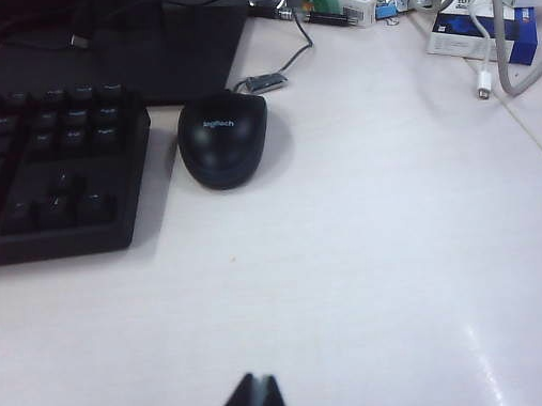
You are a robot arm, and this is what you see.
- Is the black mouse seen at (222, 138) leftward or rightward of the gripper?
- Left.
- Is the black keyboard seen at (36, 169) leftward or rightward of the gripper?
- Left.
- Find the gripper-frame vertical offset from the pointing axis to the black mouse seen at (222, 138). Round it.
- Down by 5 cm.
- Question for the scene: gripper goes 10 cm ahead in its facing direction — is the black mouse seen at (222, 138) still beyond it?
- Yes.
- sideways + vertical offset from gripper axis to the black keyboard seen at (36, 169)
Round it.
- Left by 16 cm, down by 6 cm.
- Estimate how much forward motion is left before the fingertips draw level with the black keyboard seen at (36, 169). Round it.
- 20 cm.
